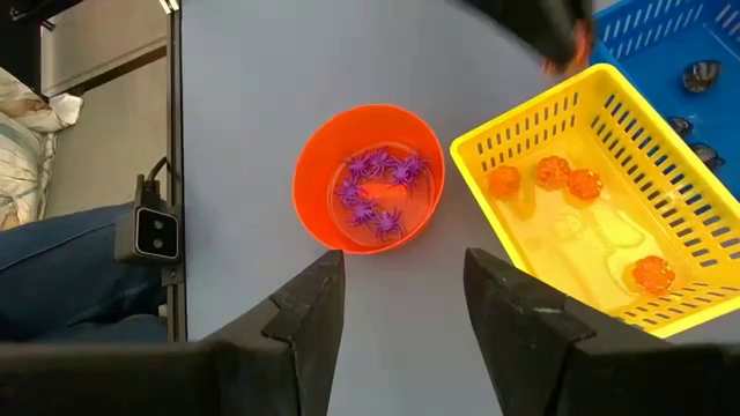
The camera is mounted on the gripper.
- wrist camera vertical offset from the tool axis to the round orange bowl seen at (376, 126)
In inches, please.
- Up 0.4 inches.
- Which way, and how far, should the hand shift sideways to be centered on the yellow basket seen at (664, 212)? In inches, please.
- Right 7.0 inches.
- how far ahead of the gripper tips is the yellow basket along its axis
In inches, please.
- 5.0 inches.
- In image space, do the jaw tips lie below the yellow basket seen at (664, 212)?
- Yes.
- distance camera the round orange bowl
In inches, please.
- 12.2 inches.
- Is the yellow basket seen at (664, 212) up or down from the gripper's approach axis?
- Down.
